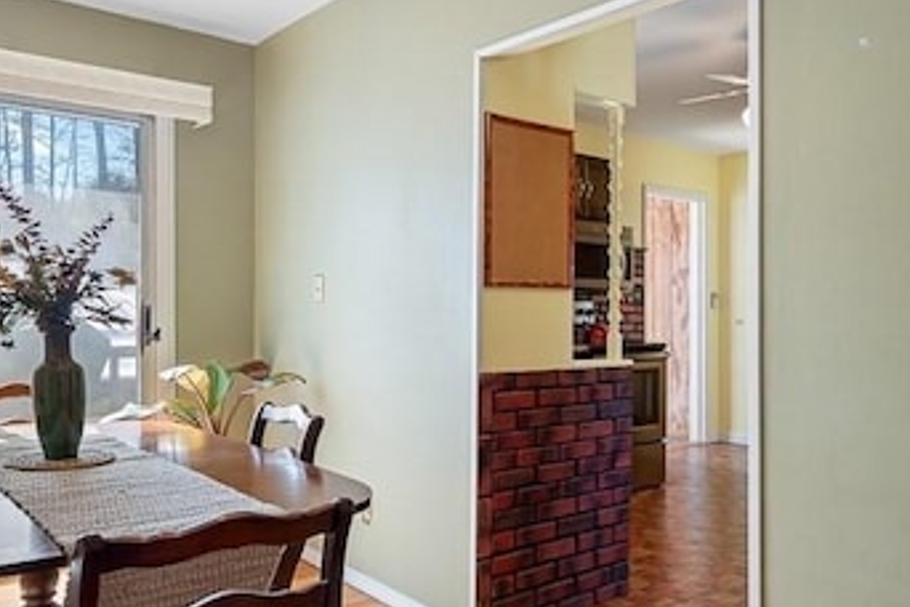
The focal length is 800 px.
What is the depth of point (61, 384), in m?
2.084
